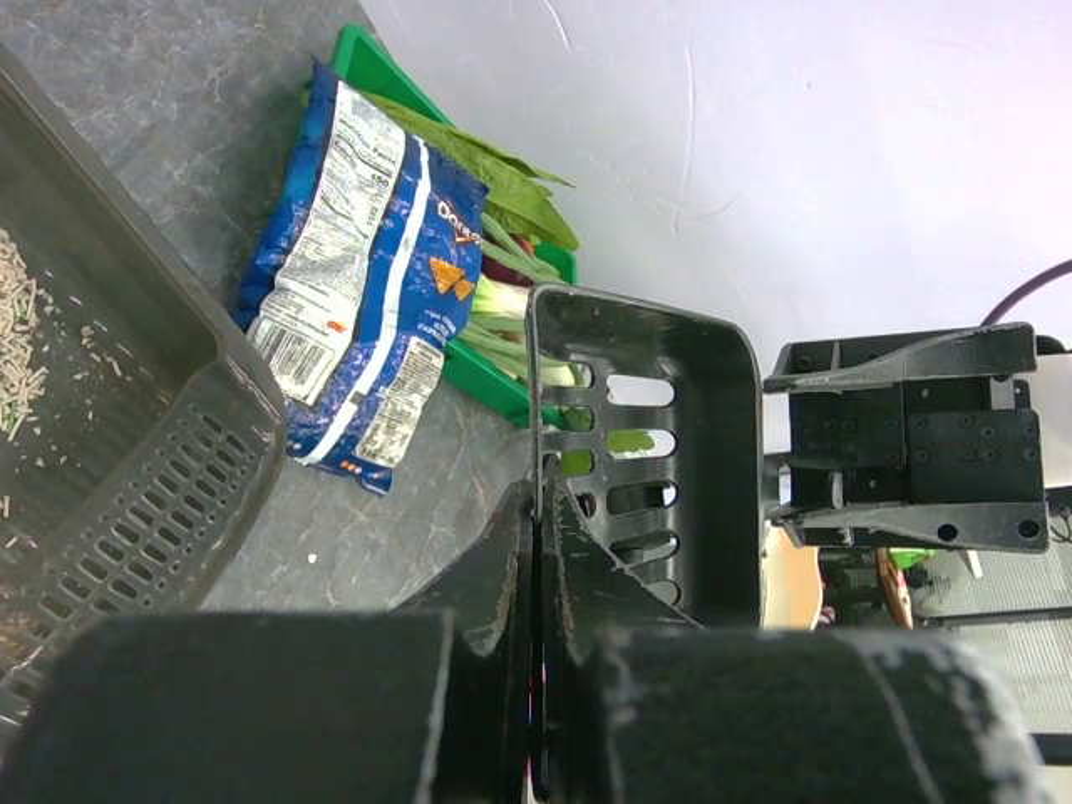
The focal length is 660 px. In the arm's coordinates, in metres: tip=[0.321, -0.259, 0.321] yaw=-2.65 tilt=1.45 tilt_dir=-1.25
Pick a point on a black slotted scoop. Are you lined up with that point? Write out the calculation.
Black slotted scoop: at (675, 506)
Going straight down, the gripper lands at: (17, 628)
Error right in the picture ~ 0.068 m
Error up in the picture ~ 0.015 m
Picture right, in the arm's axes = (cos(yaw), sin(yaw)) = (cos(-2.65), sin(-2.65)) = (-0.882, -0.472)
Picture up, in the arm's axes = (-sin(yaw), cos(yaw)) = (0.472, -0.882)
Move = error right * picture right + error up * picture up = 0.068 * (-0.882, -0.472) + 0.015 * (0.472, -0.882) = (-0.053, -0.045) m
New position = tip + move = (0.321, -0.259) + (-0.053, -0.045) = (0.268, -0.304) m
Distance to move = sqrt((-0.053)**2 + (-0.045)**2) = 0.070 m
Lined up (within 0.02 m)? 0.070 >= 0.02, so no
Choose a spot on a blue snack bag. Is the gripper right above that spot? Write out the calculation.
Blue snack bag: at (355, 293)
Going straight down, the gripper lands at: (17, 628)
Error right in the picture ~ 0.107 m
Error up in the picture ~ 0.232 m
Picture right, in the arm's axes = (cos(yaw), sin(yaw)) = (cos(-2.65), sin(-2.65)) = (-0.882, -0.472)
Picture up, in the arm's axes = (-sin(yaw), cos(yaw)) = (0.472, -0.882)
Move = error right * picture right + error up * picture up = 0.107 * (-0.882, -0.472) + 0.232 * (0.472, -0.882) = (0.015, -0.255) m
New position = tip + move = (0.321, -0.259) + (0.015, -0.255) = (0.336, -0.514) m
Distance to move = sqrt(0.015**2 + (-0.255)**2) = 0.255 m
Lined up (within 0.02 m)? 0.255 >= 0.02, so no
